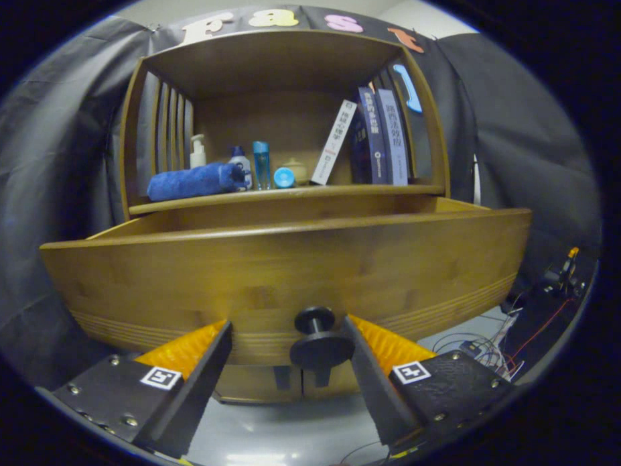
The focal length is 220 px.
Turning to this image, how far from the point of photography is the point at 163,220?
0.304 m

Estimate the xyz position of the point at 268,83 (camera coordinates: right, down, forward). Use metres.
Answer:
(-0.102, -0.501, 0.487)

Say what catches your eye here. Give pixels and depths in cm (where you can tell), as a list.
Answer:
- knob (319, 340)
- drawer (281, 276): 12.6 cm

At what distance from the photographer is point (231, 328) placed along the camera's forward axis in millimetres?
129

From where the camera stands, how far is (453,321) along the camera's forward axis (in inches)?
6.57

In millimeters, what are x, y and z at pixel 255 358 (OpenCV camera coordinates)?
(-40, 112, 141)

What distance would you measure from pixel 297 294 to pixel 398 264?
0.070 m

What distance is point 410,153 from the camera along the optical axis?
40.8cm

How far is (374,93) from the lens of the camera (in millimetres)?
394

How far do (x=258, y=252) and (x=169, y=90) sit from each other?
0.571 metres

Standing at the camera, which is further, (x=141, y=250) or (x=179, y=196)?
(x=179, y=196)

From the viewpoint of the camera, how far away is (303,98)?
58.4cm

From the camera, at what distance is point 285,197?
0.309 m

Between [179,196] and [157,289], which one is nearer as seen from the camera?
[157,289]

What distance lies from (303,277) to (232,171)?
30.6cm

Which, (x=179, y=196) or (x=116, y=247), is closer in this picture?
(x=116, y=247)

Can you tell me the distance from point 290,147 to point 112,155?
0.646 metres

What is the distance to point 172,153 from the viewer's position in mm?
421
